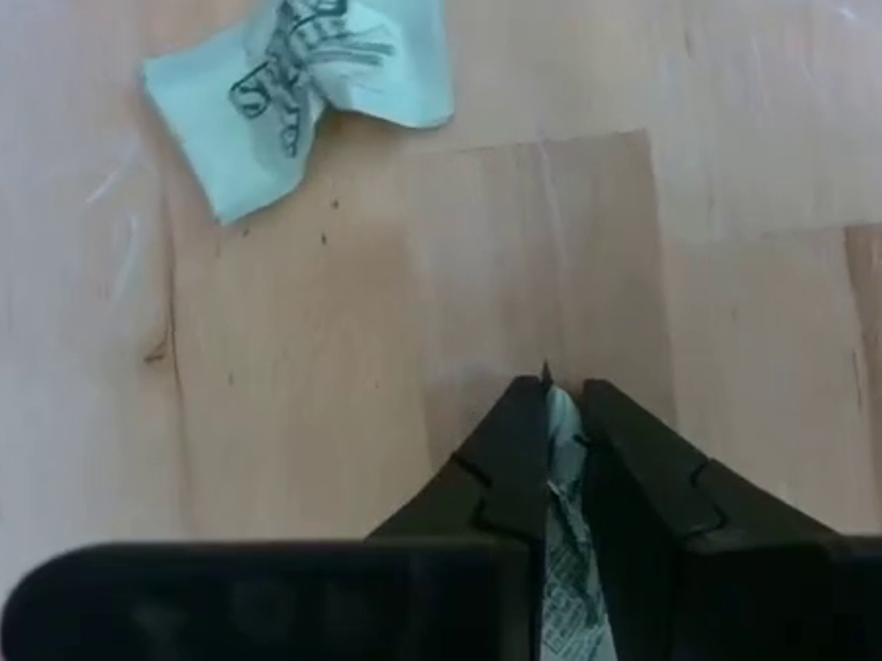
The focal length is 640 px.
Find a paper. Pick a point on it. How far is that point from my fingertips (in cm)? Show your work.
Where the fingertips would meet: pixel (577, 414), depth ≈ 10.9 cm
Paper: pixel (338, 46), depth ≈ 10.1 cm
Ahead = object depth - fingertip depth = 10.1 - 10.9 = -0.8 cm
Right of the fingertips ≈ -3.9 cm
Down from the fingertips ≈ -6.0 cm
Distance = √(ahead² + right² + down²) = √((-0.8)² + (-3.9)² + (-6.0)²) = 7.2 cm
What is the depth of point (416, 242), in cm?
10.8
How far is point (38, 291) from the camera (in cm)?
11.2
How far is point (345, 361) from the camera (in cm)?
10.9
